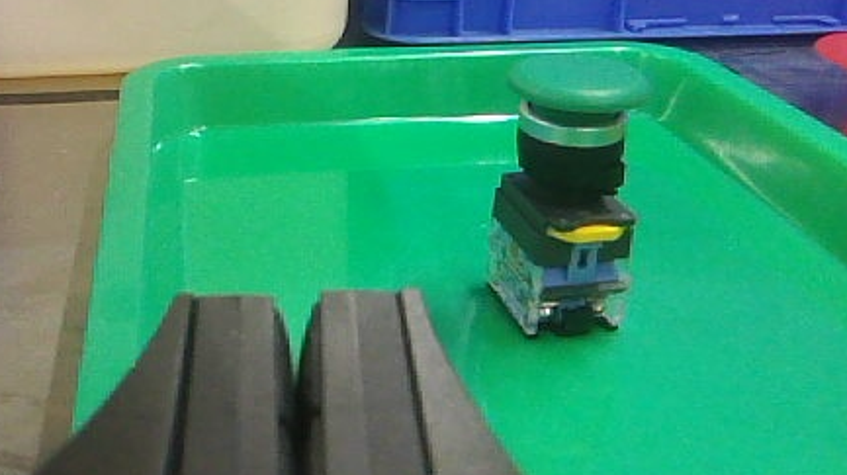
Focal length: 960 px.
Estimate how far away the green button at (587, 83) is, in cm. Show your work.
True size ≈ 3.6 cm
Edges: (509, 76), (649, 89)
Size in pixels = √((649 − 509)² + (89 − 76)²) = 141 px
Depth = focal length × true size / size in pixels = 960 × 3.6 / 141 = 24.5 cm
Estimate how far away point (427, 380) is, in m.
0.089
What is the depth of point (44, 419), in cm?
24.9
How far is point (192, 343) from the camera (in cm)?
9.7
